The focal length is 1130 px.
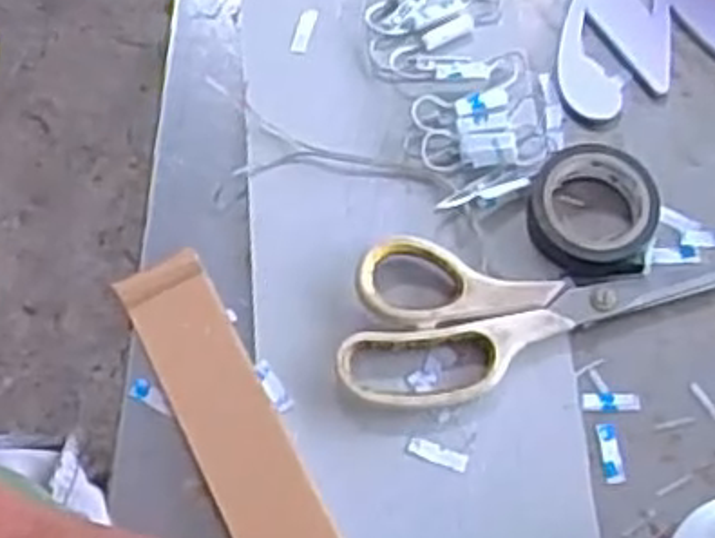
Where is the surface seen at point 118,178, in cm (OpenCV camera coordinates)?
(-29.5, -11.2, 140.3)

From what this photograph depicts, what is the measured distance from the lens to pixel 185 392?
19.59 inches

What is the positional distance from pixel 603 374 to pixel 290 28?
232 millimetres

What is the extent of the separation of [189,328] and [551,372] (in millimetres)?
162

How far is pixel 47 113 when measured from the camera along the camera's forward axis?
1444mm

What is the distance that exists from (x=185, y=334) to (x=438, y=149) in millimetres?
145

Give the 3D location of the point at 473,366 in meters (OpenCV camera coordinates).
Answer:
(0.051, 0.043, 0.494)

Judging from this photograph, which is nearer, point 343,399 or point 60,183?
point 343,399

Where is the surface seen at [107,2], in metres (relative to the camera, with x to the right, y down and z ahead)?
(-0.332, -0.354, 1.504)

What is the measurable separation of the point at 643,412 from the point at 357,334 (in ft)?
0.420

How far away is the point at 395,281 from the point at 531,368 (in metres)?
0.072

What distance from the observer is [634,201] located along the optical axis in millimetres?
513

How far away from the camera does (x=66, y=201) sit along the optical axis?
140.0 centimetres

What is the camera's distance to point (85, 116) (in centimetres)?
143.3

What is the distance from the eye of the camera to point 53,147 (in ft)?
4.671

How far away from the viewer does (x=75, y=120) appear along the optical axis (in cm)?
143.6

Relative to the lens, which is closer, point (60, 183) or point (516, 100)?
point (516, 100)

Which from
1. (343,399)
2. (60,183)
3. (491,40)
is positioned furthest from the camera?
(60,183)

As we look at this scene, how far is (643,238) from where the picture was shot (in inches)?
19.67

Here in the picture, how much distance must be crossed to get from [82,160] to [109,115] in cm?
6.9

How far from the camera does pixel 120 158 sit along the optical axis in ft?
4.620

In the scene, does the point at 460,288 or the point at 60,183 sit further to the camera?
the point at 60,183

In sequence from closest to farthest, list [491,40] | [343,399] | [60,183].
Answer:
[343,399]
[491,40]
[60,183]
